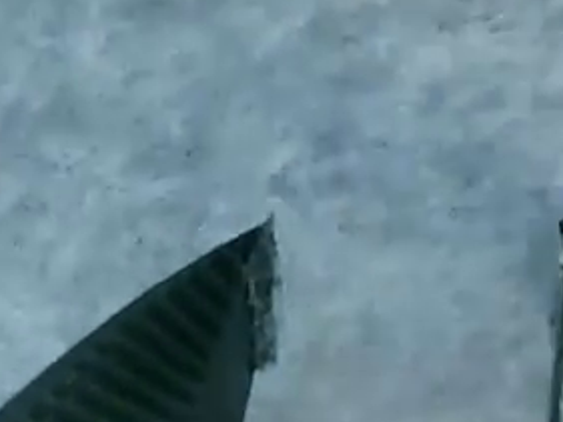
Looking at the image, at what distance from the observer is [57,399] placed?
0.327ft

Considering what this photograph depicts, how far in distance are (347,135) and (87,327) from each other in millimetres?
50

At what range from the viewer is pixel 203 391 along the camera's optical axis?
10.6 centimetres

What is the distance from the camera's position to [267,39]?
4.92 inches

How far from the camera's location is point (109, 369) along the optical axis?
0.345ft

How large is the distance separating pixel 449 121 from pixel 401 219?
0.016m

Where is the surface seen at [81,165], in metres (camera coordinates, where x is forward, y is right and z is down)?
(0.133, -0.029, -0.007)

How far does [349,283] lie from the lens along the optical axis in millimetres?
134

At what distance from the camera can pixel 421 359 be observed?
5.36 inches

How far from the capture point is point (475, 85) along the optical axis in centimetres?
12.3

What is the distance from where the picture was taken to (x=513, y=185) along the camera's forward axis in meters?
0.127

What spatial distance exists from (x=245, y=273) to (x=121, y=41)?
1.47 inches

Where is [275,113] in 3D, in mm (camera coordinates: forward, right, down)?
(128, -1, -14)

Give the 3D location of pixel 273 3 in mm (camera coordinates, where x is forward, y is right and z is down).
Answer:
(123, -1, -29)

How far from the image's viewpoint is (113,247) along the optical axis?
13.7 cm

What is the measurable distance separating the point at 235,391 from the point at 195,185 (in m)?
0.030

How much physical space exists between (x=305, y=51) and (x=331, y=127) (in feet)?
0.038

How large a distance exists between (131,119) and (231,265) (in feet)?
0.084
